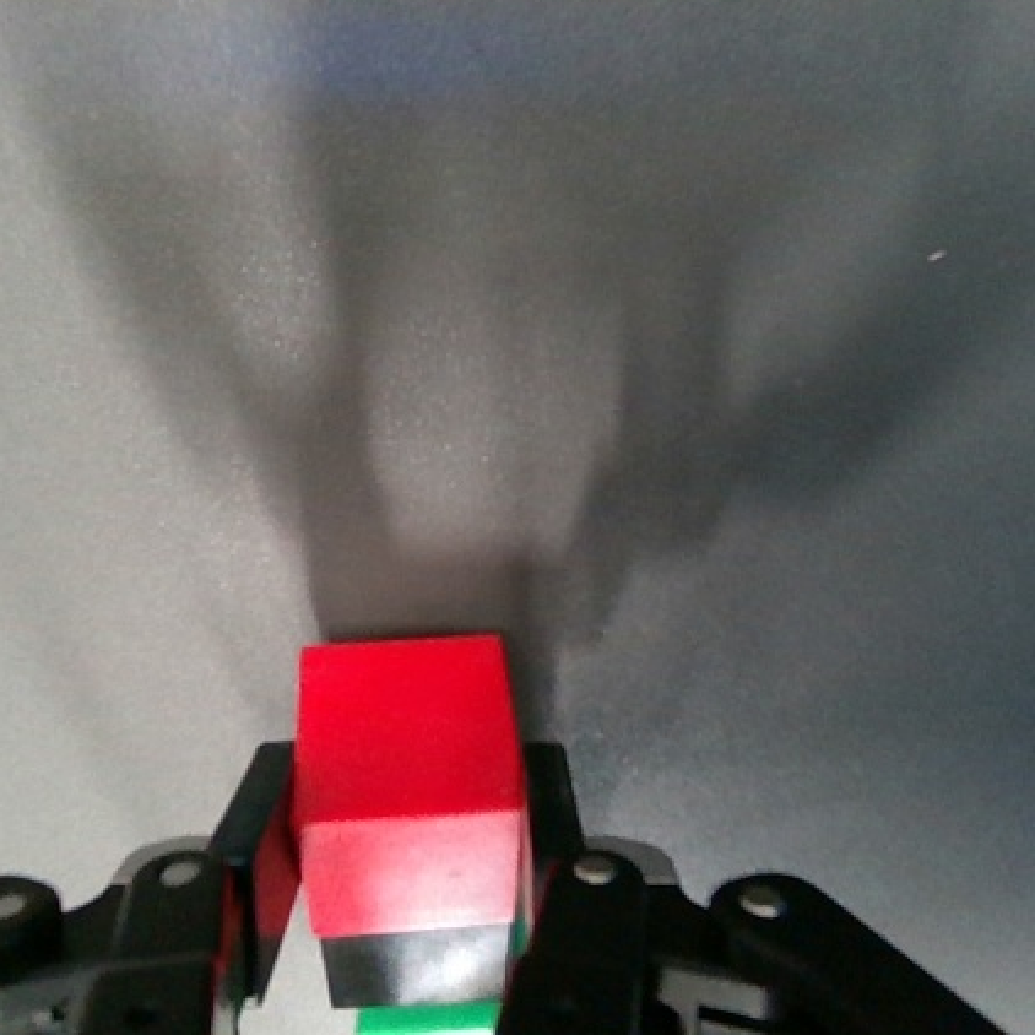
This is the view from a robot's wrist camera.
Find the true width of the red cube at x=403, y=741. (in cm) Number only.
=> 3.4
For the log: distance between the black cube at x=423, y=962 and the green cube at x=437, y=1026 (cm)? Number only.
=> 1.8
What distance separates the red cube at x=403, y=741 from the camera (cm)? Number only.
=> 14.8
